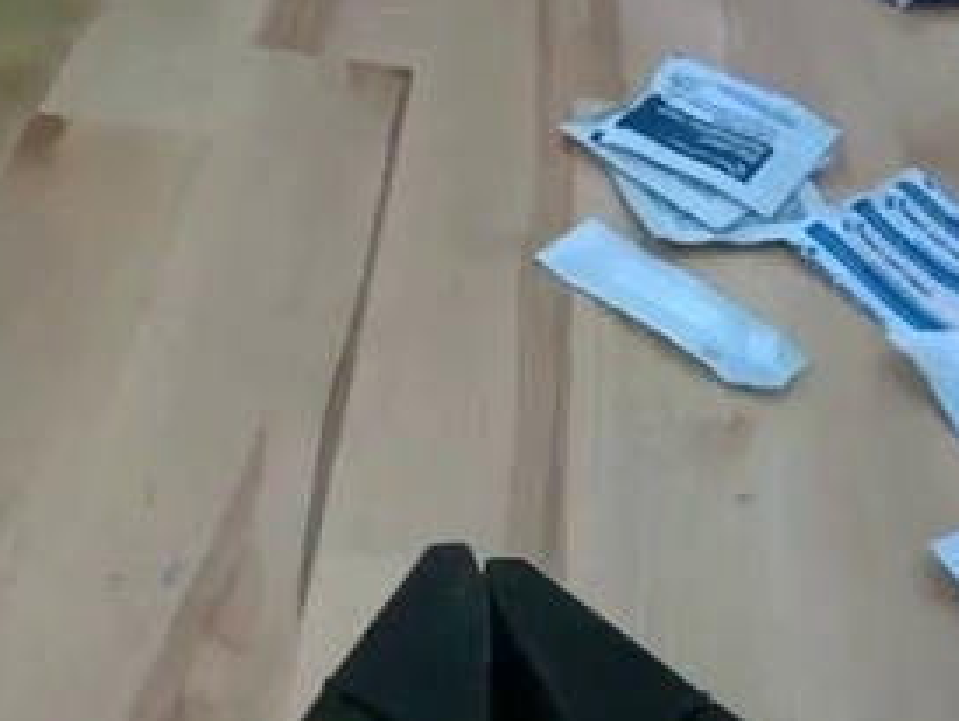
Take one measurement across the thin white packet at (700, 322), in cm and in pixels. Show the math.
Real size ≈ 5.8 cm
Opposite edges: (566, 239), (789, 377)
Size in pixels = √((789 - 566)² + (377 - 239)²) = 262 px
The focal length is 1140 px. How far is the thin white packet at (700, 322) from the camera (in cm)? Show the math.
Distance = focal length × real size / size in pixels = 1140 × 5.8 / 262 = 25.2 cm
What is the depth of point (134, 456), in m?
0.207
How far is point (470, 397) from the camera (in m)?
0.225
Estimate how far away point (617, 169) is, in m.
0.279
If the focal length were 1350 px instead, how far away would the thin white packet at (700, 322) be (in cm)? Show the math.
Distance = focal length × real size / size in pixels = 1350 × 5.8 / 262 = 29.9 cm
